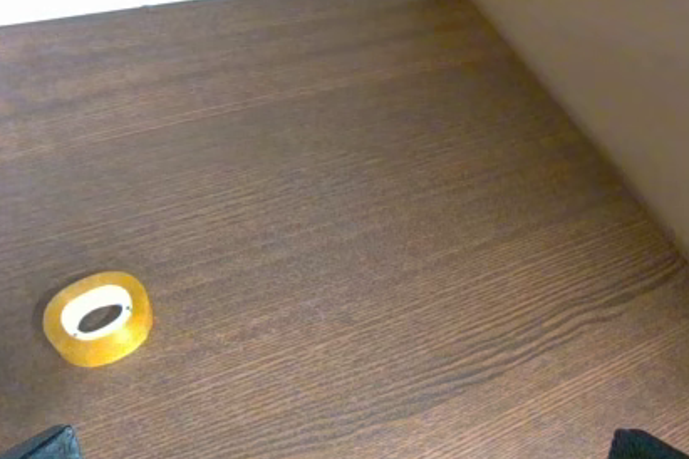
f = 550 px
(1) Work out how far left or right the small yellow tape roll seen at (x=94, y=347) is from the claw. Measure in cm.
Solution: left 14.7
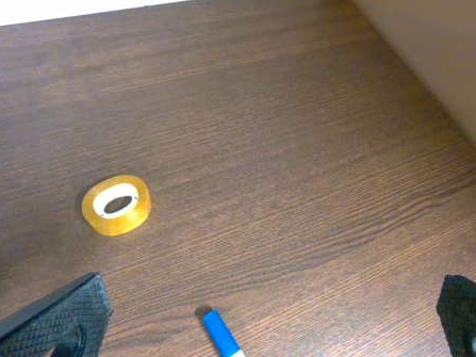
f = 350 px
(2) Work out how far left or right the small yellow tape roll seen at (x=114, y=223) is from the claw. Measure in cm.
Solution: left 14.7
